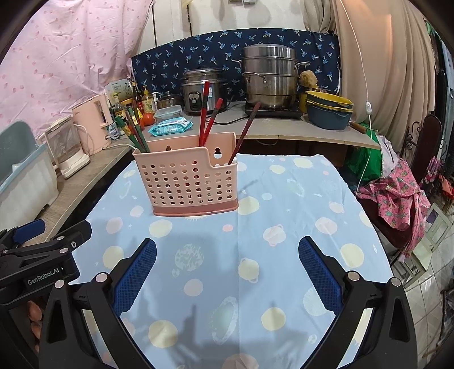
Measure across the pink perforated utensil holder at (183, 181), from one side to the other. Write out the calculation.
Actual span ≈ 16.0 cm
Opposite edges: (183, 136), (191, 215)
Span in pixels = √((191 − 183)² + (215 − 136)²) = 79 px
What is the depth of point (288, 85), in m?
0.683
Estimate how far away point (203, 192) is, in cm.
32.8
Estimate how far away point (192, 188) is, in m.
0.319
